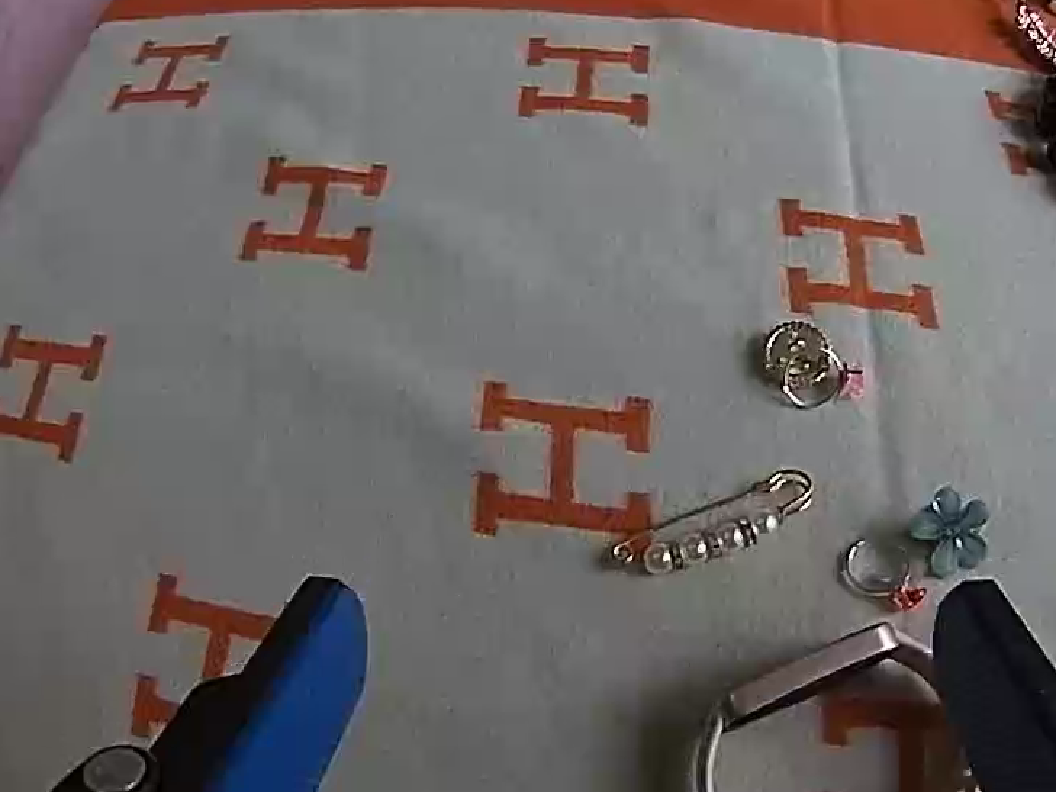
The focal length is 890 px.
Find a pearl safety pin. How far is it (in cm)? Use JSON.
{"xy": [647, 553], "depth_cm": 21.3}
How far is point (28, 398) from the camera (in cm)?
23.7
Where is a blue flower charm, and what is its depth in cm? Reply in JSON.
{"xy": [953, 520], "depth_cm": 21.8}
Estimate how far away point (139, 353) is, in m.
0.25
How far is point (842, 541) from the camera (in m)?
0.22
